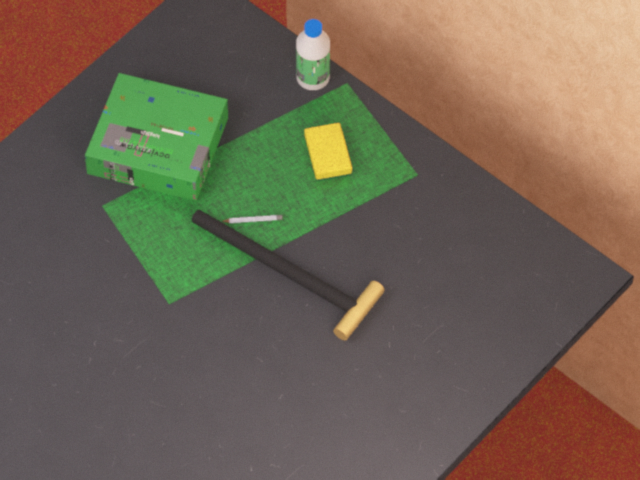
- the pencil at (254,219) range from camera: 4.3 m
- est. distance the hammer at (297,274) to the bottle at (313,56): 0.4 m
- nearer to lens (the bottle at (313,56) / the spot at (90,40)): The bottle at (313,56)
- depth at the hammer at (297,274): 4.2 m
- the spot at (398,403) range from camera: 4.1 m
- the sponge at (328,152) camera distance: 4.3 m
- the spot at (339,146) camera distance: 4.3 m
